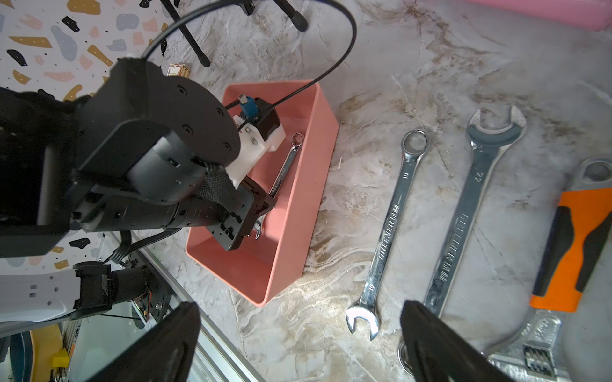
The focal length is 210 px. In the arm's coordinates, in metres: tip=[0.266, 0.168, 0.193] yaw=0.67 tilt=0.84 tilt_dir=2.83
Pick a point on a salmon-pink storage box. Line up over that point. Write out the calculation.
Salmon-pink storage box: pixel (241, 269)
Where the gripper would land: (384, 268)
Offset right in the image ≈ -0.180 m
Offset up in the image ≈ -0.012 m
Image right, in the arm's axes = (cos(yaw), sin(yaw)) = (cos(0.67), sin(0.67)) = (0.784, 0.621)
Image up, in the arm's axes = (-sin(yaw), cos(yaw)) = (-0.621, 0.784)
Move = offset right × image right + offset up × image up = -0.180 × (0.784, 0.621) + (-0.012) × (-0.621, 0.784) = (-0.134, -0.121) m
Target = tip + move = (0.266, 0.168) + (-0.134, -0.121) = (0.132, 0.047) m
Distance to move = √((-0.134)² + (-0.121)²) = 0.181 m
Lined up already (within 0.02 m)? 0.181 ≥ 0.02, so no
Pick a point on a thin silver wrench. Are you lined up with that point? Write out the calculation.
Thin silver wrench: pixel (296, 139)
Where the gripper would land: (384, 268)
Offset right in the image ≈ -0.115 m
Offset up in the image ≈ 0.167 m
Image right, in the arm's axes = (cos(yaw), sin(yaw)) = (cos(0.67), sin(0.67)) = (0.784, 0.621)
Image up, in the arm's axes = (-sin(yaw), cos(yaw)) = (-0.621, 0.784)
Move = offset right × image right + offset up × image up = -0.115 × (0.784, 0.621) + 0.167 × (-0.621, 0.784) = (-0.194, 0.060) m
Target = tip + move = (0.266, 0.168) + (-0.194, 0.060) = (0.072, 0.228) m
Distance to move = √((-0.194)² + 0.060²) = 0.203 m
Lined up (within 0.02 m)? 0.203 ≥ 0.02, so no
